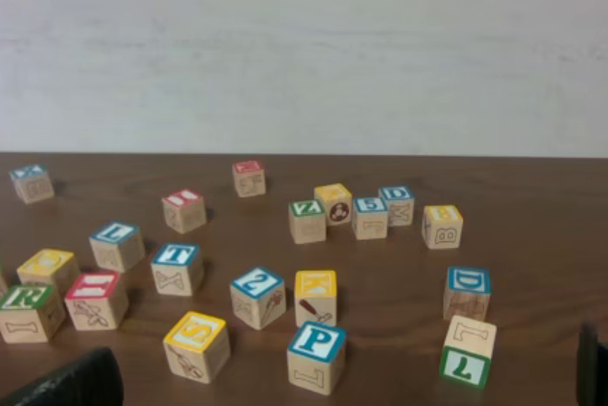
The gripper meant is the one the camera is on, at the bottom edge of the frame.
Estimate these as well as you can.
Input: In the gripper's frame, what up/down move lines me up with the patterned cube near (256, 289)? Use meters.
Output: down by 0.111 meters
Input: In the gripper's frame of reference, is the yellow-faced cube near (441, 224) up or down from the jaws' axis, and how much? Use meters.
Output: down by 0.106 meters
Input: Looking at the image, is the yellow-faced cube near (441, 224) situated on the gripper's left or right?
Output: right
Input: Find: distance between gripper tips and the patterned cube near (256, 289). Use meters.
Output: around 0.247 meters
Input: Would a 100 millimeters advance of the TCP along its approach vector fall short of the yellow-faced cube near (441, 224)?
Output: yes
